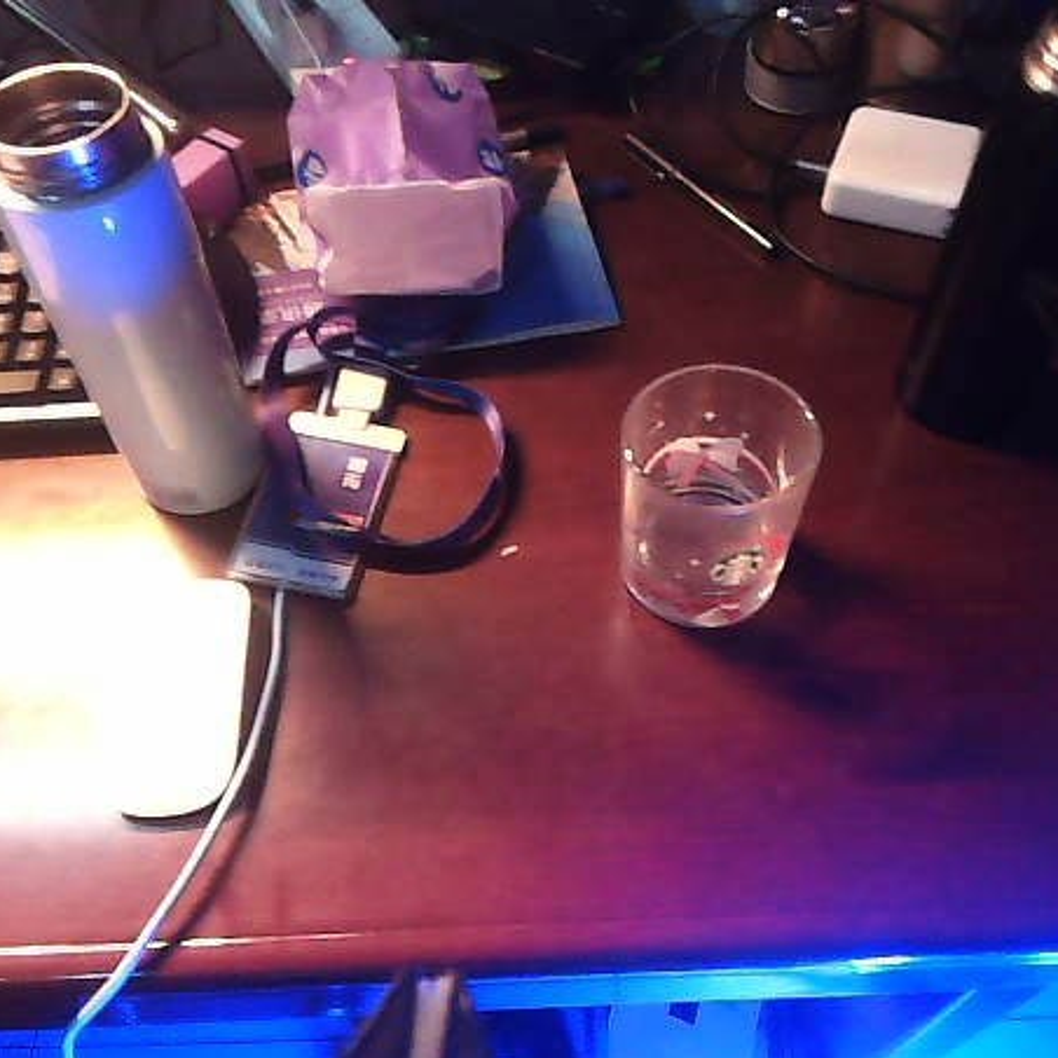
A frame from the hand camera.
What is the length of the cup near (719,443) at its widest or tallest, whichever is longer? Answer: 11.4 cm
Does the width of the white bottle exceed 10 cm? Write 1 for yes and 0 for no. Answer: 0
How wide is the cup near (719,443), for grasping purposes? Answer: 7.0 cm
